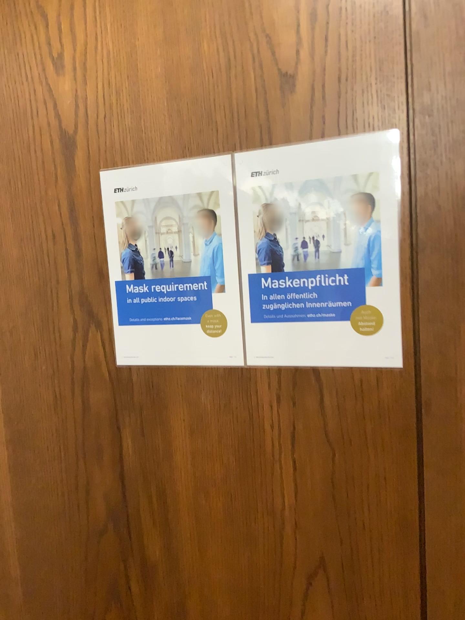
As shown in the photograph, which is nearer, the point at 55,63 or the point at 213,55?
the point at 213,55

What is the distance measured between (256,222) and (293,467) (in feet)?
1.13

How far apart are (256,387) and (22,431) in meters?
0.44

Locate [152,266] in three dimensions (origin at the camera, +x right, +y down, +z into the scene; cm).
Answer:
(-12, -5, 77)

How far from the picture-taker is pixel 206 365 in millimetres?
758

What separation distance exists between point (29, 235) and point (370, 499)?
0.65 metres

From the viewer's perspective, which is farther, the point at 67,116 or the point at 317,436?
the point at 67,116

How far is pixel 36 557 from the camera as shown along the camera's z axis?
35.8 inches

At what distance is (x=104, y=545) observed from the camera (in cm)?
86

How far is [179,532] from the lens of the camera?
802 millimetres

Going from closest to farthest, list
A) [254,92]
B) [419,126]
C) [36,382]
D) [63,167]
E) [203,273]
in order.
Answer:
[419,126]
[254,92]
[203,273]
[63,167]
[36,382]

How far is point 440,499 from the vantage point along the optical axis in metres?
0.67

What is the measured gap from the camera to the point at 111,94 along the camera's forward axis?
0.76m

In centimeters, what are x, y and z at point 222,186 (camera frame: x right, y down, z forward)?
(-1, -16, 72)

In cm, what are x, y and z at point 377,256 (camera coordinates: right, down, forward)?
(19, -6, 66)

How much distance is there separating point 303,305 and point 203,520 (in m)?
0.37

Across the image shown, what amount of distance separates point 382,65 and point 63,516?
0.84m

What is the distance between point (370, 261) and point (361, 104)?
20 centimetres

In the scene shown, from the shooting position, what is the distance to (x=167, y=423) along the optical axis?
2.60ft

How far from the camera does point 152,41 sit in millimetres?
729

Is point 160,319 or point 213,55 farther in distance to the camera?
point 160,319

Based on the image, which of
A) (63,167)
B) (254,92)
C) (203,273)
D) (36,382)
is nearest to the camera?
(254,92)

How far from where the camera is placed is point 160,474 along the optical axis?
81 cm
